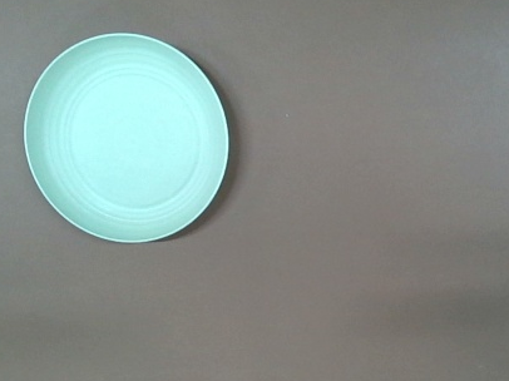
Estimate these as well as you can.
the mint green plate span across ... 22.6 centimeters
